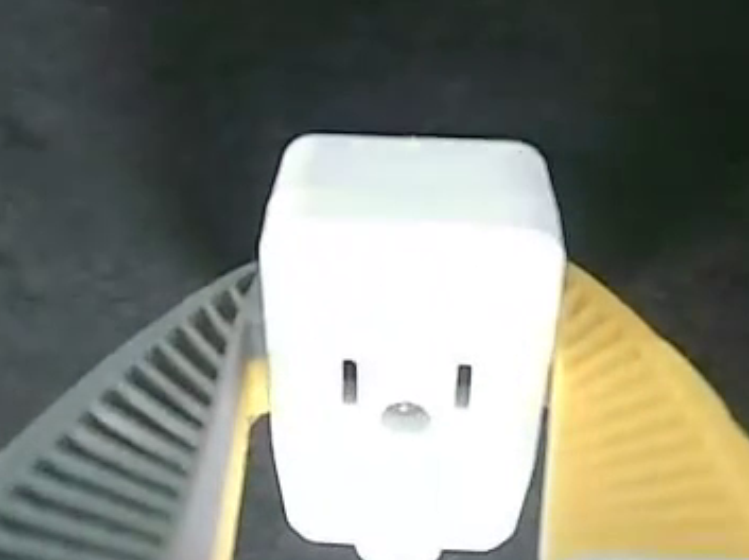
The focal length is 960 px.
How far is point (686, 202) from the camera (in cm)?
13.8
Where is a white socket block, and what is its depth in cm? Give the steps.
Pixel: (412, 251)
Endpoints: (269, 349), (548, 359)
Apparent size = sqrt((548 - 269)^2 + (359 - 349)^2) = 279 px
Physical size: about 3.2 cm
Depth = focal length * physical size / apparent size = 960 * 3.2 / 279 = 11.0 cm
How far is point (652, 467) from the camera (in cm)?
9.1
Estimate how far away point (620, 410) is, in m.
0.100
